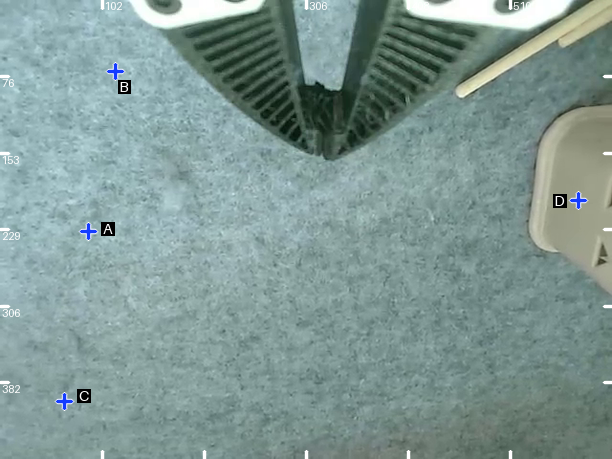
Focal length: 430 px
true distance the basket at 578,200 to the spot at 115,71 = 0.198 m.
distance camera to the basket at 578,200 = 0.182 m.
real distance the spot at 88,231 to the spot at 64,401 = 0.111 m.
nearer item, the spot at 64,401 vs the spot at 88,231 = The spot at 88,231.
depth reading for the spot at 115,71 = 0.172 m.
